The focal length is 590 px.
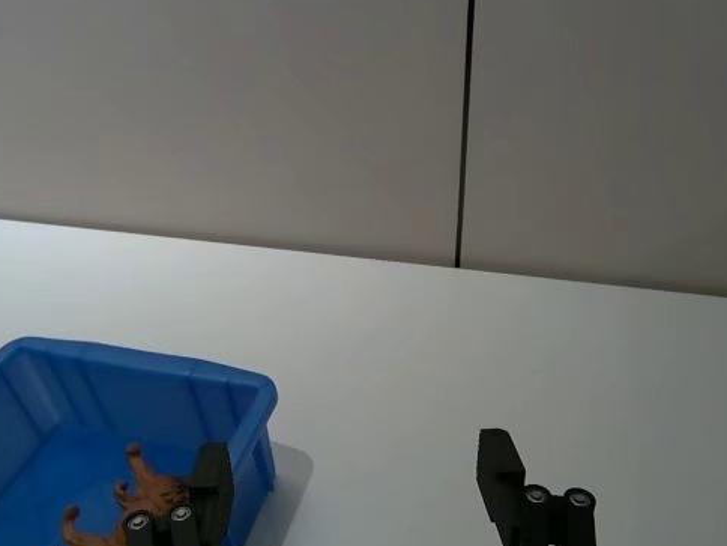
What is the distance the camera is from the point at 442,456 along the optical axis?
13.87 inches

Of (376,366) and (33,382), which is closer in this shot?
(33,382)

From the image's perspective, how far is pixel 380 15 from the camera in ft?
1.375

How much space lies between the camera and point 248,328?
0.459 metres

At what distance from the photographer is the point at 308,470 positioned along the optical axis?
35.0 cm

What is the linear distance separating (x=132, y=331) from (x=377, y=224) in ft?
0.729

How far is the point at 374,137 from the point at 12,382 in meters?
0.308

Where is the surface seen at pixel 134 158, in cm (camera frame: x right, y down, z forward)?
(-21.3, -10.6, 54.7)

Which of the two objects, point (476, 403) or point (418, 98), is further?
point (418, 98)

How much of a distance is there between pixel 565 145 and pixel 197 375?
301mm

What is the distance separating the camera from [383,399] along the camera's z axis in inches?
15.43

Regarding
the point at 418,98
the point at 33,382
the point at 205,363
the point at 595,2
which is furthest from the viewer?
the point at 418,98

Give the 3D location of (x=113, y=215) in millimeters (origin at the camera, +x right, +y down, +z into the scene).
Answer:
(-254, -58, 593)

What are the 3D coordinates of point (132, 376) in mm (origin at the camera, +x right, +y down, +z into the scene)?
(-133, 60, 333)

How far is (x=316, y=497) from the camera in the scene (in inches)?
13.15

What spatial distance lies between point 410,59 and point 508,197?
129mm

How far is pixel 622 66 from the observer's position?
1.298 feet

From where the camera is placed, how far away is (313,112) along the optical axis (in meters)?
0.474

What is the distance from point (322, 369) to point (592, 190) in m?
0.239

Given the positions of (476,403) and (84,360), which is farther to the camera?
(476,403)

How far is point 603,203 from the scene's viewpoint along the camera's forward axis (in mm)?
452

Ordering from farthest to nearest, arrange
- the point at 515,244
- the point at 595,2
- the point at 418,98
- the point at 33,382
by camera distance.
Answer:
the point at 515,244, the point at 418,98, the point at 595,2, the point at 33,382

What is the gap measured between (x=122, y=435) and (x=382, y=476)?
17.0 centimetres
